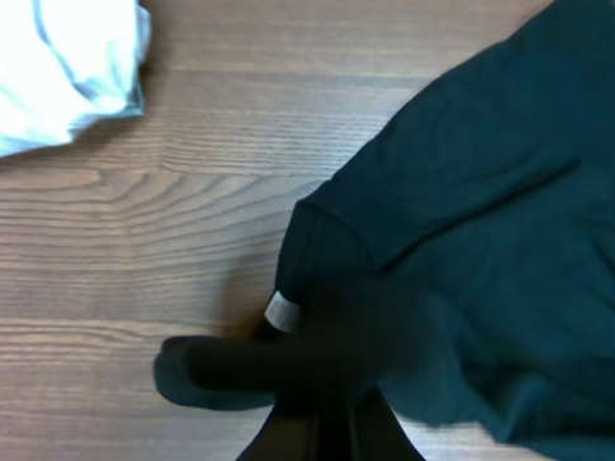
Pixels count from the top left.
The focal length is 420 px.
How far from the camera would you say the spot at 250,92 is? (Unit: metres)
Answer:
Approx. 0.360 m
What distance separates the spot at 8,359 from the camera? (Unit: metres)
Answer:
Approx. 0.351 m
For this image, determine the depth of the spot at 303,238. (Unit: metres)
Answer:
Approx. 0.340 m
